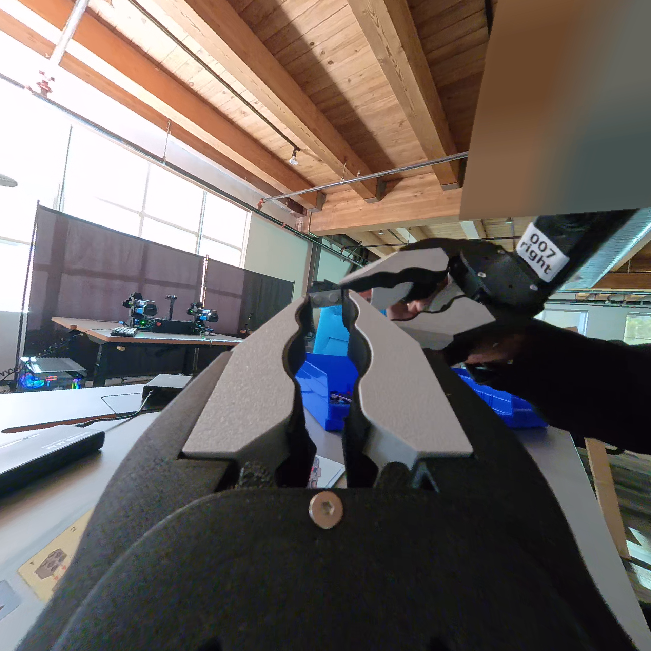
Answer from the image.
Input: Could you estimate how far the point at (x=68, y=264) is from the camera? Roughly is fine. Write numbers in words.
Output: two hundred seventy-six centimetres
Input: Which is further into the scene, the point at (x=92, y=76) or the point at (x=455, y=359)?
Output: the point at (x=92, y=76)
Input: What's the depth to the point at (x=86, y=244)? Roughly is fine. Write numbers in words.
Output: two hundred eighty-seven centimetres
Input: I want the one farther from the camera, the point at (x=130, y=360) or the point at (x=67, y=92).
Output: the point at (x=67, y=92)
Input: How much distance separates the camera from the point at (x=482, y=435)? Roughly is fine. Write numbers in words.
Output: seven centimetres
